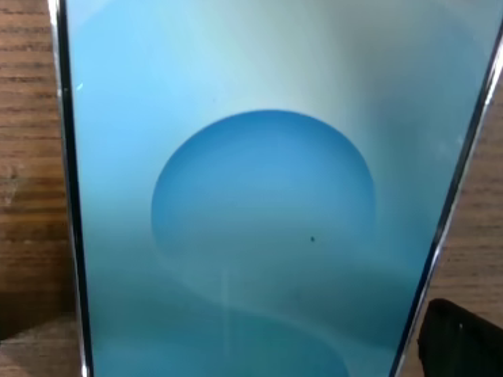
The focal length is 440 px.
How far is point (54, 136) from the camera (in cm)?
8.3
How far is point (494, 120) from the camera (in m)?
0.087
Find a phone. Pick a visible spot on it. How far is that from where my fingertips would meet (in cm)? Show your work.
Where the fingertips would meet: pixel (211, 321), depth ≈ 9.5 cm
Phone: pixel (281, 58), depth ≈ 7.3 cm
Forward = object depth - fingertip depth = 7.3 - 9.5 = -2.2 cm
Right of the fingertips ≈ 1.2 cm
Down from the fingertips ≈ -5.1 cm
Distance = sqrt(forward^2 + right^2 + down^2) = sqrt((-2.2)^2 + 1.2^2 + (-5.1)^2) = 5.7 cm
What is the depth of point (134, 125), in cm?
7.7
